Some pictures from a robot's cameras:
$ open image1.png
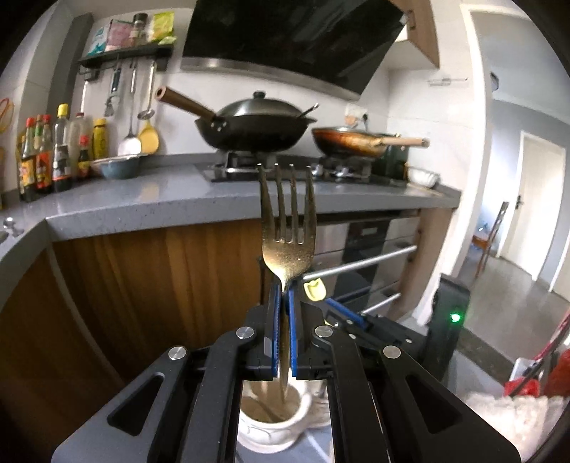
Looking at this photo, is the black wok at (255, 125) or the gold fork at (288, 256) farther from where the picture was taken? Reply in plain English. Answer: The black wok is further.
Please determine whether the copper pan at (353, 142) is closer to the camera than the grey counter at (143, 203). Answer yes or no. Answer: No.
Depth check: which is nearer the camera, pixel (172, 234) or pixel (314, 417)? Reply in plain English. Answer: Pixel (314, 417), by the look of it.
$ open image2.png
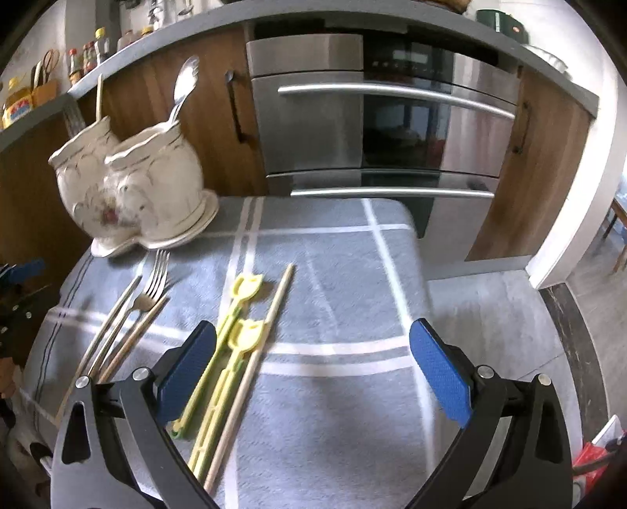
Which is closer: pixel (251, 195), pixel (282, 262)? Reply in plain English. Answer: It's pixel (282, 262).
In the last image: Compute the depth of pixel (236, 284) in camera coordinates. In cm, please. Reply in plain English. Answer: It's 18.8 centimeters away.
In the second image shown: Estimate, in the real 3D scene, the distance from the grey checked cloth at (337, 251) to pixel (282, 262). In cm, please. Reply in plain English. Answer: 4.8 centimeters or so.
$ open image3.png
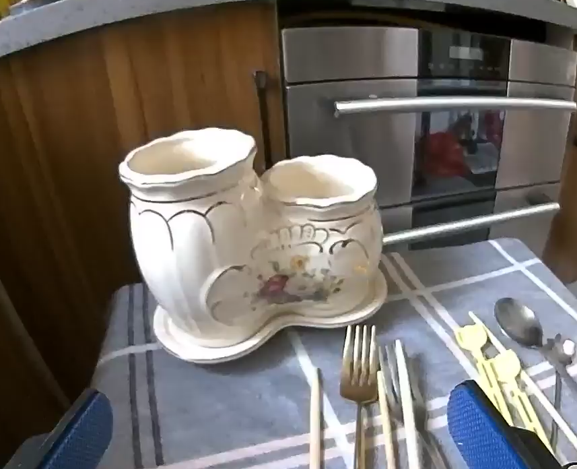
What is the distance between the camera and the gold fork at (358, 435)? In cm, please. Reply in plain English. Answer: The camera is 23.8 centimeters from the gold fork at (358, 435).
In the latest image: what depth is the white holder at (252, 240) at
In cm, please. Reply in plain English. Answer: Estimated at 24.9 centimeters.
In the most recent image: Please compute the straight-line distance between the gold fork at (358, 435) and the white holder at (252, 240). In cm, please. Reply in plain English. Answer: Looks like 14.0 centimeters.
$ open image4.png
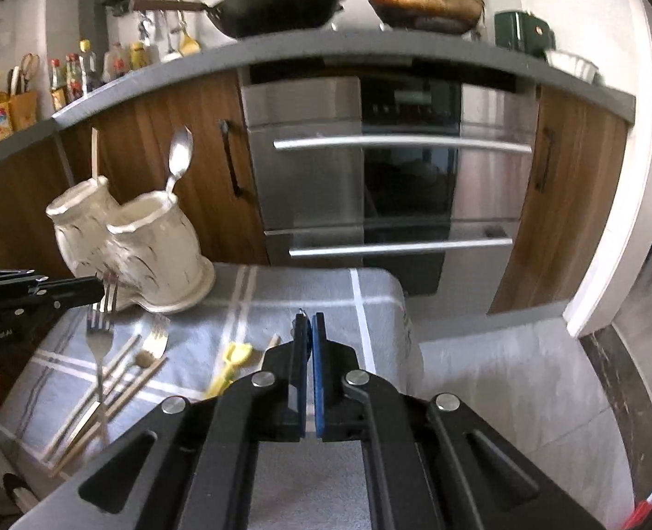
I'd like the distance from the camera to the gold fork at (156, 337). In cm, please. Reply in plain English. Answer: It's roughly 25.8 centimeters from the lens.
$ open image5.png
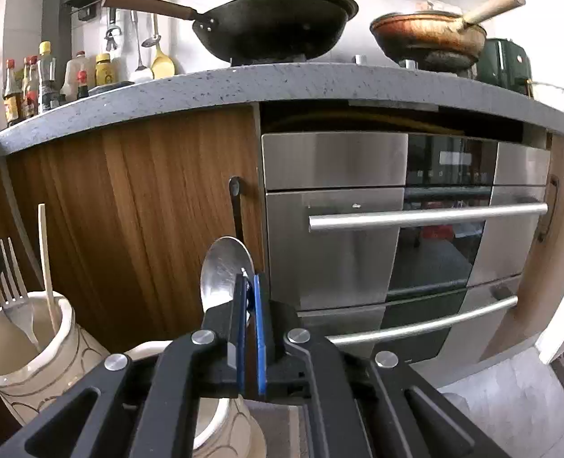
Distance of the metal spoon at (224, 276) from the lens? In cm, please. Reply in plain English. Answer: About 14.6 centimeters from the camera.
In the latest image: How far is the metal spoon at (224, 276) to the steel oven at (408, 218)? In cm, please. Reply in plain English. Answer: The distance is about 28.2 centimeters.
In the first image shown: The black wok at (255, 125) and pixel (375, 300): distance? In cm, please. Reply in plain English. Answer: Approximately 75.1 centimeters.
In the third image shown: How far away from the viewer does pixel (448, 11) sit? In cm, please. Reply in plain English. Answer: I'd estimate 63.2 centimeters.
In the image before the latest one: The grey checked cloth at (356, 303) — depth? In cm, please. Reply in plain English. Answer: I'd estimate 28.9 centimeters.
